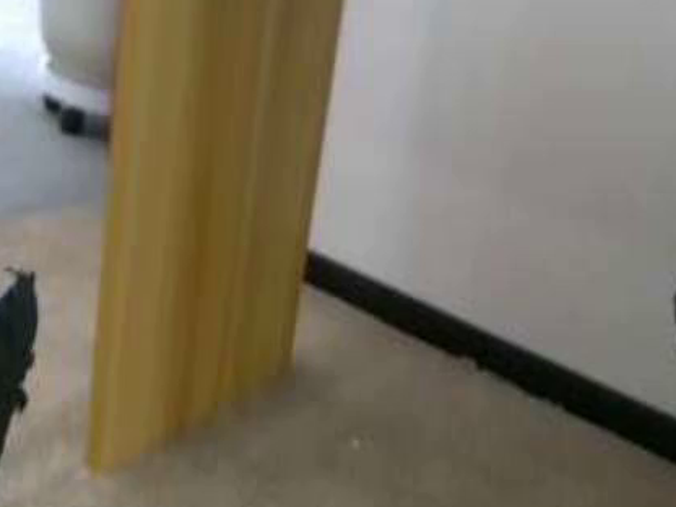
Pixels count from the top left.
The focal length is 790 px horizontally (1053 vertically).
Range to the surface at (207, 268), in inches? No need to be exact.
35 inches
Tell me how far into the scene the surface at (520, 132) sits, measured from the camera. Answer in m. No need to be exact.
1.21 metres
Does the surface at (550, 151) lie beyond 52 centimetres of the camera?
yes
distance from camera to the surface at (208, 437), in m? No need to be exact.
0.91 metres
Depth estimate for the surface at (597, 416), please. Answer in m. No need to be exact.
1.17 metres
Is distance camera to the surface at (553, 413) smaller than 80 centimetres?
no
